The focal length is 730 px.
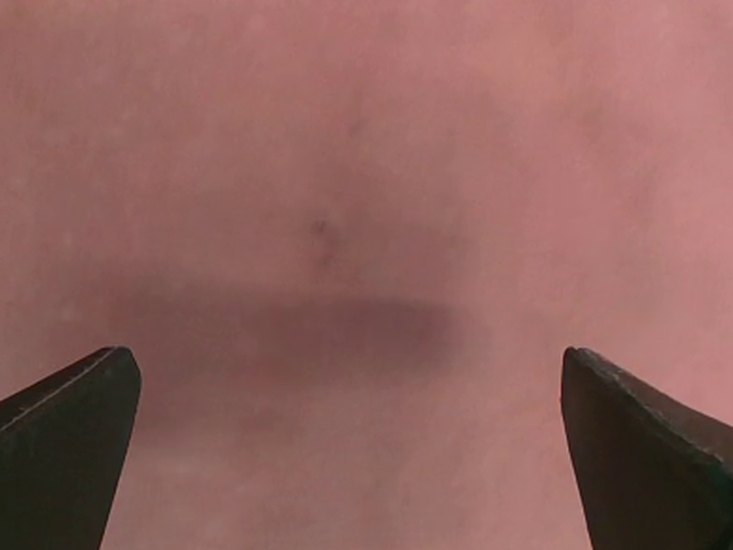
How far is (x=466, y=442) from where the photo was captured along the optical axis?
0.659ft

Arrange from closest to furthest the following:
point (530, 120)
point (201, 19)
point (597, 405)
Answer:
point (597, 405), point (201, 19), point (530, 120)

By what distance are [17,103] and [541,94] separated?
121 millimetres

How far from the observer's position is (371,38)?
16.7cm

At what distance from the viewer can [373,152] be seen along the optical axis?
0.174 meters

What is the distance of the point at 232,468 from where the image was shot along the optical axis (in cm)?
18.7

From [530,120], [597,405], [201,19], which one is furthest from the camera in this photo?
[530,120]

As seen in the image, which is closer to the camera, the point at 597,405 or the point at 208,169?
the point at 597,405

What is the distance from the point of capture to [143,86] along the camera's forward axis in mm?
158

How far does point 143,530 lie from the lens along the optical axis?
0.186 m

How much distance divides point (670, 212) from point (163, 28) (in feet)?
0.454

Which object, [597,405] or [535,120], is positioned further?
[535,120]

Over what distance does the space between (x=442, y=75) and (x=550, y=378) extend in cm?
8.8

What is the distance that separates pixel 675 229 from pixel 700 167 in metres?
0.018

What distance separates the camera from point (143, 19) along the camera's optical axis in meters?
0.155

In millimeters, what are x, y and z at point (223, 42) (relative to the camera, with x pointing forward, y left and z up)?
(160, 32, 51)

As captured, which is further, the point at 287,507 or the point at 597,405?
the point at 287,507

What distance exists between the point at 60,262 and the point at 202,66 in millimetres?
54

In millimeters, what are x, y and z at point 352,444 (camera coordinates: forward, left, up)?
(193, 4, -44)

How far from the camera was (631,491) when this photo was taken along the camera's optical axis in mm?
108

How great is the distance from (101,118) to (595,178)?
0.401ft

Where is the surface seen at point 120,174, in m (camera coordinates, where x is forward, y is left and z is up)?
(0.162, 0.055, 0.022)

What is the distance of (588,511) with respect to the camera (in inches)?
5.12
